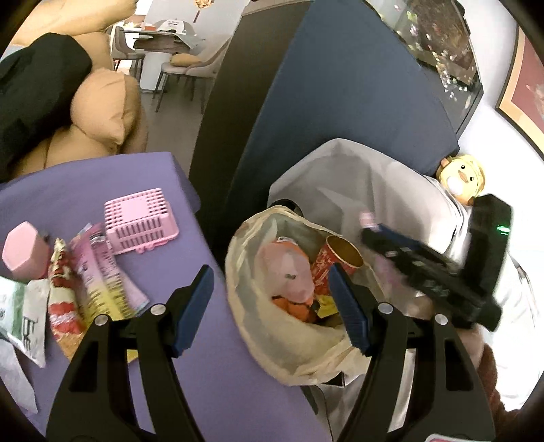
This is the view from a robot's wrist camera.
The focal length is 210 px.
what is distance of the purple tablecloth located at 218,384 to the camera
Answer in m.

Roughly 0.129 m from the viewpoint.

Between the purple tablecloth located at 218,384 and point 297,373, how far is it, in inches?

approx 2.7 in

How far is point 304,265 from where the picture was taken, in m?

About 0.254 m from the camera.

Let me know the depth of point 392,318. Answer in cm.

The camera is 6.3 cm from point 392,318.

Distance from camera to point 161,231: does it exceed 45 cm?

no

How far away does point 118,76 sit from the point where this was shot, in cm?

Point 118,76 sits about 28.2 cm away.

